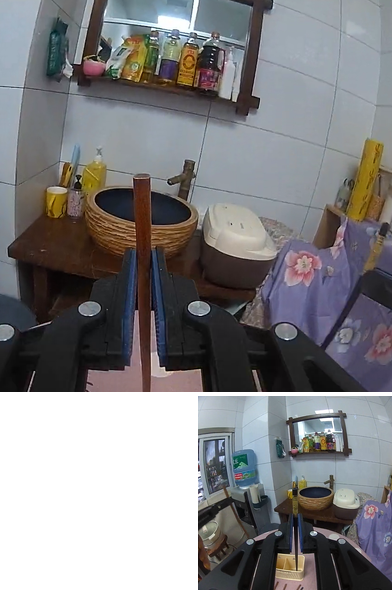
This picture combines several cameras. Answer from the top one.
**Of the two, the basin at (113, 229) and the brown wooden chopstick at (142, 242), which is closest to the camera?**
Pretty sure it's the brown wooden chopstick.

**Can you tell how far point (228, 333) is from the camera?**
About 2.9 in from the camera.

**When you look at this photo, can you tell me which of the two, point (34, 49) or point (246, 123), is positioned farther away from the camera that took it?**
Point (246, 123) is further.

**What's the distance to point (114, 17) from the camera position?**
Its depth is about 38.2 in.

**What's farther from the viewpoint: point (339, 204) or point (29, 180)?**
Probably point (339, 204).

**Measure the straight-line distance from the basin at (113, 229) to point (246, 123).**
The distance is about 28.4 in.

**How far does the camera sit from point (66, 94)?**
Roughly 39.8 in.

